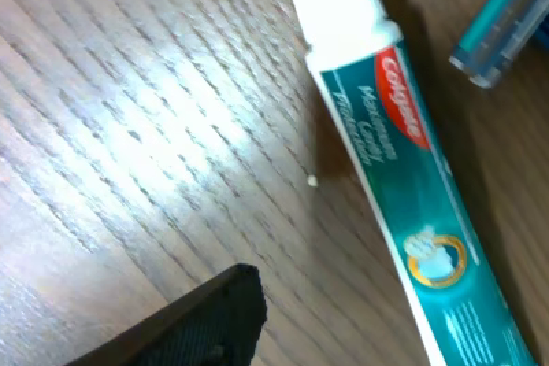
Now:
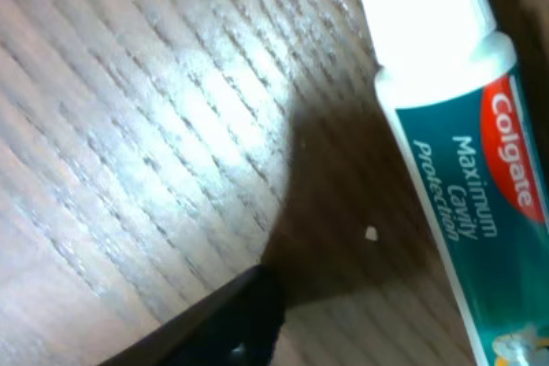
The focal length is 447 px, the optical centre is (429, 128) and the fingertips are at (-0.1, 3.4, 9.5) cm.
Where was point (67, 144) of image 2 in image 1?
[65, 123]
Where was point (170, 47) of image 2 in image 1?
[150, 42]
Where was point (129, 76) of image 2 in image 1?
[117, 66]
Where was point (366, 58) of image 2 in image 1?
[299, 43]
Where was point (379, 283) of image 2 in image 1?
[321, 221]
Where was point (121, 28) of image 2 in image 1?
[111, 29]
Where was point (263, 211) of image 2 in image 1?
[227, 168]
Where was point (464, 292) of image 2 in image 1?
[379, 206]
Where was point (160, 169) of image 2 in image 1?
[143, 139]
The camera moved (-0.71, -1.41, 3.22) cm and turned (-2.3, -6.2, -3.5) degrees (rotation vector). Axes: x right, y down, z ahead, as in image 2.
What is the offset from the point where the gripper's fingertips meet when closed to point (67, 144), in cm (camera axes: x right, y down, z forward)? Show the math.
Match in image 1: (65, 123)
Lens distortion: small
Corrected for the turn = (65, 123) rotated by (2.3, 6.2, 3.5) degrees = (140, 87)
Disparity in x = 140 - 67 = 73 px
Pixels from centre = 140 - 429 = -289 px
Depth = (focal length * move right - pixels from centre * move ahead) / disparity = (447 * (-0.71) - (-289) * 3.22) / 73 = (-317.37 - (-930.58)) / 73 = 613.21 / 73 = 8.4 cm
Right of the camera = (x - centre x) * depth / focal length = (67 - 429) * 8.4 / 447 = -6.8 cm
Down from the camera = (y - centre y) * depth / focal length = (144 - 128) * 8.4 / 447 = 0.3 cm
From the fingertips = (right, down, depth) - fingertips = (-6.8, 0.3, 8.4) - (-0.1, 3.4, 9.5) = (-6.7, -3.1, -1.1) cm
Would the fingertips close on that exact spot? no
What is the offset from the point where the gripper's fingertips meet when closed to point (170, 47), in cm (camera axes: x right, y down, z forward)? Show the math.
Match in image 1: (150, 42)
Lens distortion: small
Corrected for the turn = (150, 42) rotated by (2.3, 6.2, 3.5) degrees = (217, 14)
Disparity in x = 217 - 170 = 47 px
Pixels from centre = 217 - 429 = -212 px
Depth = (focal length * move right - pixels from centre * move ahead) / disparity = (447 * (-0.71) - (-212) * 3.22) / 47 = (-317.37 - (-682.64)) / 47 = 365.27 / 47 = 7.8 cm
Right of the camera = (x - centre x) * depth / focal length = (170 - 429) * 7.8 / 447 = -4.5 cm
Down from the camera = (y - centre y) * depth / focal length = (47 - 128) * 7.8 / 447 = -1.4 cm
From the fingertips = (right, down, depth) - fingertips = (-4.5, -1.4, 7.8) - (-0.1, 3.4, 9.5) = (-4.4, -4.8, -1.7) cm
Would the fingertips close on that exact spot? no
